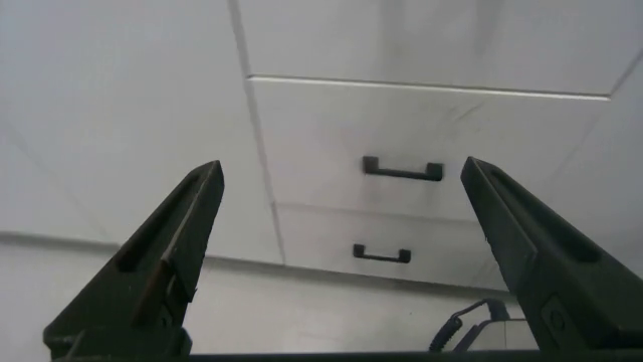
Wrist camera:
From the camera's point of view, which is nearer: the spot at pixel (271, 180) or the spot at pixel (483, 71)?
spot at pixel (483, 71)
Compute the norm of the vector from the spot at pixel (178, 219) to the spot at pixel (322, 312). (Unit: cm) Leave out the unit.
70.4
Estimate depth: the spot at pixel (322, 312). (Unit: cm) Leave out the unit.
74.3
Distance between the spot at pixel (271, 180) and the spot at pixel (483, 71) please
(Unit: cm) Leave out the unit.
32.4
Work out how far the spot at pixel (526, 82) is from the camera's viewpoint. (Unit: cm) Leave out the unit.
34.4
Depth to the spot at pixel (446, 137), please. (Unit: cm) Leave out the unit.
41.0
